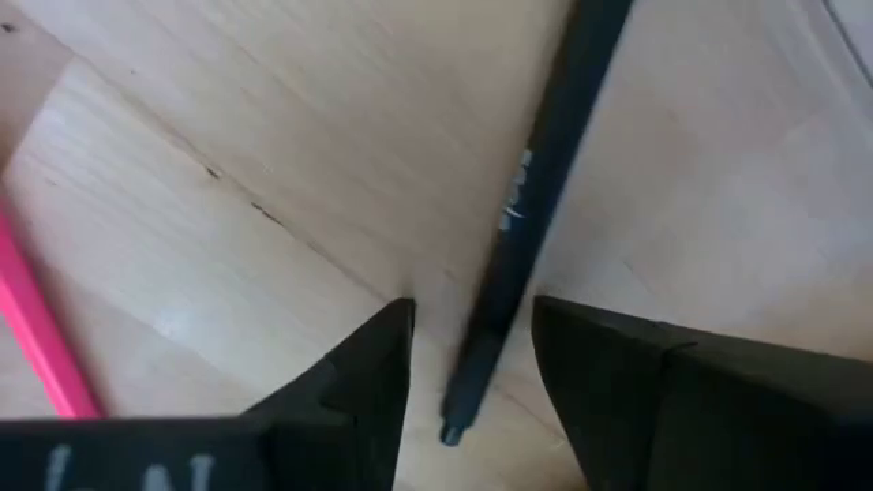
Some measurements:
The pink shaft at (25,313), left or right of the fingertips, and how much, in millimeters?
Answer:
104 left
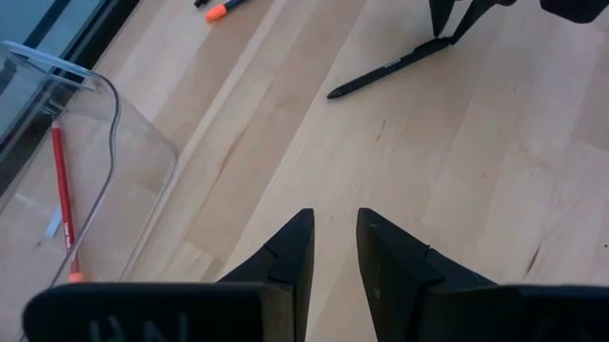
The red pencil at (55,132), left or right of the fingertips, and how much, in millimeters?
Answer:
272 left
